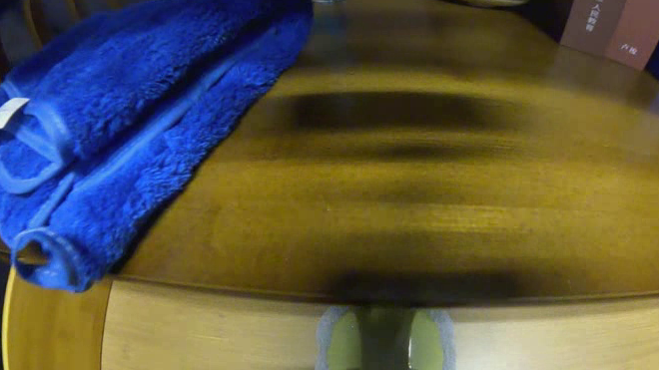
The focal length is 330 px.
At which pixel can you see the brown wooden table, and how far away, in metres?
(457,194), 0.093 metres

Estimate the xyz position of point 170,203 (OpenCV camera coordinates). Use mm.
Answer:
(-59, 5, 111)

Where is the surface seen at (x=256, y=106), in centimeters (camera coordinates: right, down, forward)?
(-3.3, -4.1, 14.0)

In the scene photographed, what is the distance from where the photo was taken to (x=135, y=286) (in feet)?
0.729

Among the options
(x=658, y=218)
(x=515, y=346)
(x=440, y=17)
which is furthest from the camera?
(x=440, y=17)

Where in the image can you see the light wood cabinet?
(48, 364)

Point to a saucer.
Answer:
(488, 1)

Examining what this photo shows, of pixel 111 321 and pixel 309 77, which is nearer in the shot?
pixel 309 77

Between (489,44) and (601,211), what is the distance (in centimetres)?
13.1

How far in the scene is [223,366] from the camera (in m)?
0.175

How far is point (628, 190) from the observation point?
83mm

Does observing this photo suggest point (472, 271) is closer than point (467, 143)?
Yes

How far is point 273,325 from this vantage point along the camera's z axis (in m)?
0.187

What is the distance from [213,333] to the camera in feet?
0.623

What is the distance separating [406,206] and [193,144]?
3.17 inches

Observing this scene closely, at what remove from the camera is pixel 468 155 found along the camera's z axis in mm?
103

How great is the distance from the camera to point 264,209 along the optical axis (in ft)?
0.331

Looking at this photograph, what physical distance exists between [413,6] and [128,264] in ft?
0.827

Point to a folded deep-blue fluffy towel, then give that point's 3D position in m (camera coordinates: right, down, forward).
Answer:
[140,116], at (-0.068, -0.032, 0.100)

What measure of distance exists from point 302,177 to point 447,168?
4.7cm

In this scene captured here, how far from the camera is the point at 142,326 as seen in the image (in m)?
0.200
